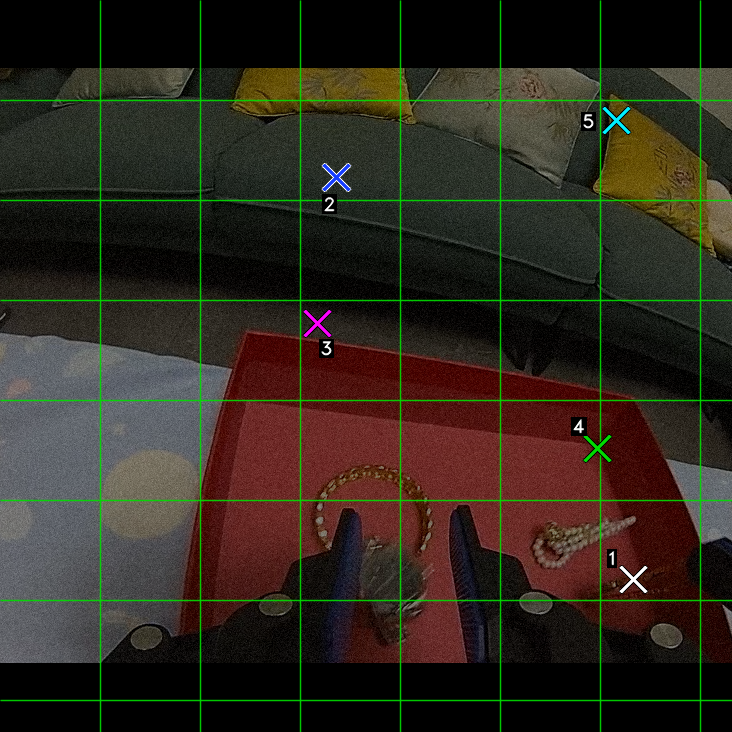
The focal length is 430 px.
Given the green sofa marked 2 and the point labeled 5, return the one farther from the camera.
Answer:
The point labeled 5 sits farther back.
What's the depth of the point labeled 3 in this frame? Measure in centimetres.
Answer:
The depth is 93.5 cm.
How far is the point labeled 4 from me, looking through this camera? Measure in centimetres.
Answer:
About 26.4 cm.
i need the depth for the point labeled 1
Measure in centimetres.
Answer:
Around 18.0 cm.
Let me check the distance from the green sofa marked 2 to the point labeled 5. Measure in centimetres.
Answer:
Just about 91.1 cm.
